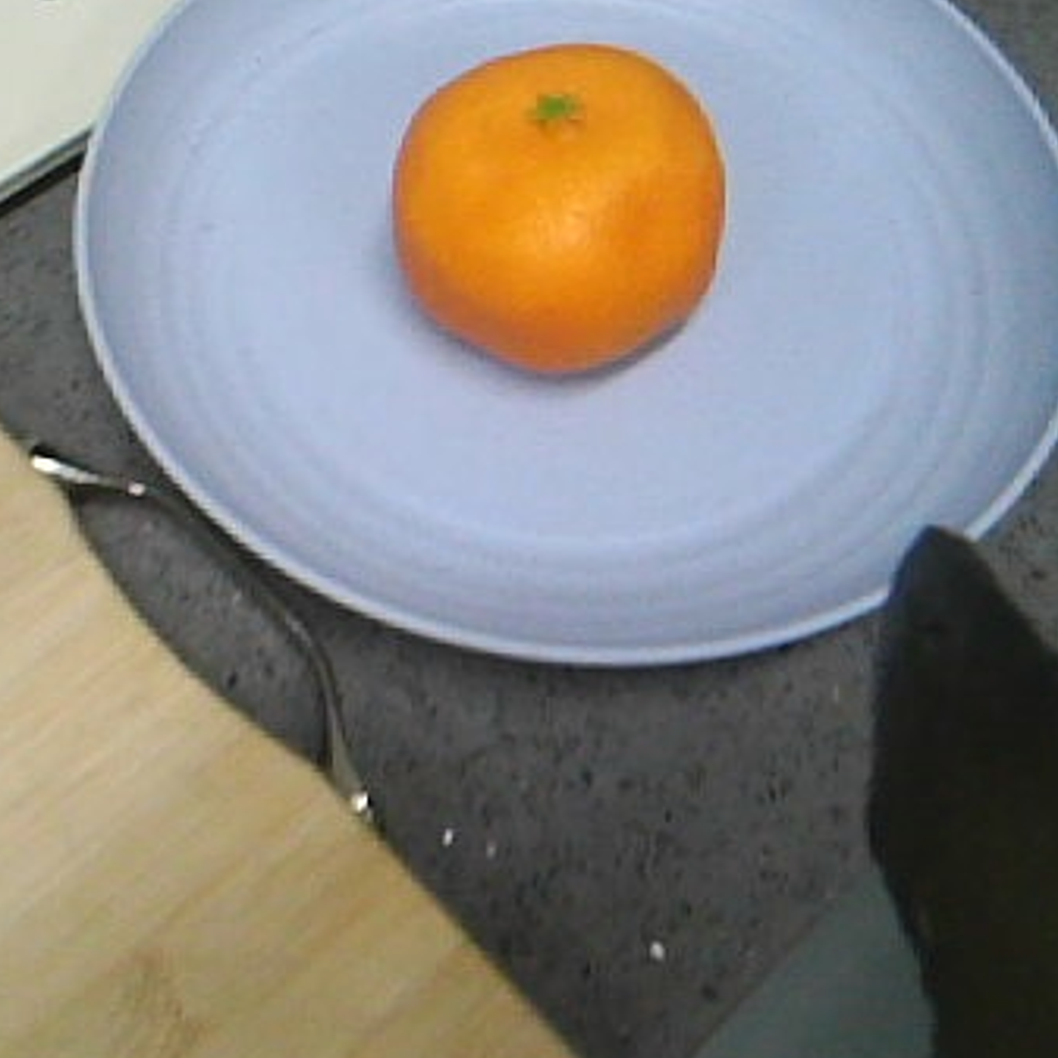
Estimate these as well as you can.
**Question:** Which one is more distant from the lens: the plate at (890,321) or the orange at (560,211)?
**Answer:** the plate

**Question:** For a two-finger grasp, how wide is the orange at (560,211)? A rough figure will do.
**Answer:** about 7 cm

**Question:** The plate at (890,321) and the orange at (560,211): distance? A rough figure will do.
**Answer:** about 10 cm

